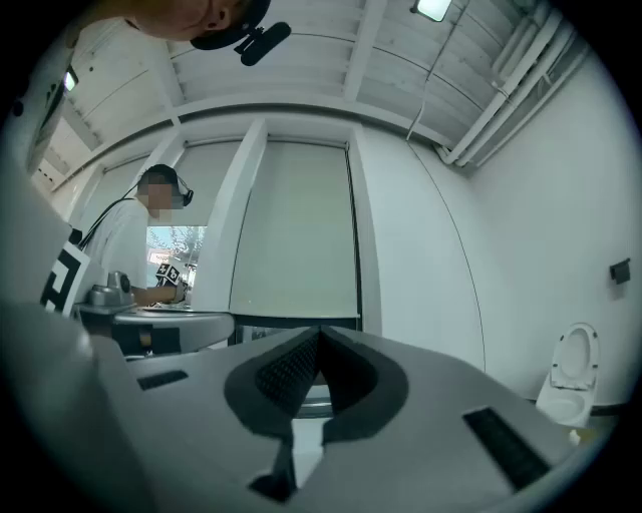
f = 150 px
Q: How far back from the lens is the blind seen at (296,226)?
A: 904 mm
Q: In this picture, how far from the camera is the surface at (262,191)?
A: 942 mm
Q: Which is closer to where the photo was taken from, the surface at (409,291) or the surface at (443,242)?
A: the surface at (409,291)
